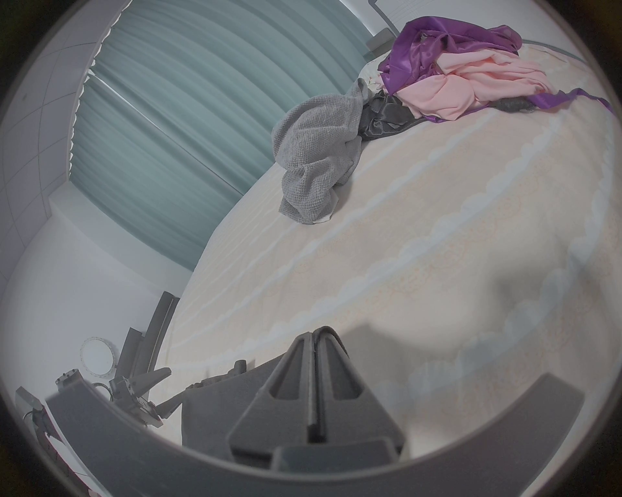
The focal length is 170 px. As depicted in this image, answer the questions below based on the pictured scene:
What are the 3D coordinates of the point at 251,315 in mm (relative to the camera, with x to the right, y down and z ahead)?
(-78, 88, 205)

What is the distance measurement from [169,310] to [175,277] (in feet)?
1.538

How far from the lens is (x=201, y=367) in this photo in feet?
0.750

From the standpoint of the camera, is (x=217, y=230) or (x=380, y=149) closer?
(x=380, y=149)

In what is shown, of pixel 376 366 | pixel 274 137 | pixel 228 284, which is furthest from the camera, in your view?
pixel 228 284

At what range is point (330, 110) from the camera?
0.706 ft

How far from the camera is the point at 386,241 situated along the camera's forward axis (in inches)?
5.04

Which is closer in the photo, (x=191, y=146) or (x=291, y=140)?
(x=291, y=140)

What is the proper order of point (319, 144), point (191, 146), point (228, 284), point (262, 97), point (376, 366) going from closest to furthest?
point (376, 366) < point (319, 144) < point (228, 284) < point (262, 97) < point (191, 146)

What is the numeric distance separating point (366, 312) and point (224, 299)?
0.295 meters

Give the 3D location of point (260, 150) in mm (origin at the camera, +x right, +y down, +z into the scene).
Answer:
(-403, -799, 1213)

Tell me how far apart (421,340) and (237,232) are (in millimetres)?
576

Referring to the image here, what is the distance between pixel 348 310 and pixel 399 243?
6.4 cm

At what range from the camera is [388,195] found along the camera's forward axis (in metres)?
0.153

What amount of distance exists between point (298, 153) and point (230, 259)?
0.333m

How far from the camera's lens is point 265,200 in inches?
20.33

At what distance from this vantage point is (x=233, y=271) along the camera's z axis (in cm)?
34.7

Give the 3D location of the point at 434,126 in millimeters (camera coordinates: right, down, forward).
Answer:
(161, -158, 155)

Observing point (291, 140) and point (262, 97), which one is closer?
point (291, 140)

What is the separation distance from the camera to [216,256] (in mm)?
611

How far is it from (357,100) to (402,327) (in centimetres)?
32.4

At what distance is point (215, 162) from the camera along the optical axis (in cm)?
122.7

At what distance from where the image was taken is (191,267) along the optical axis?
7.098 ft
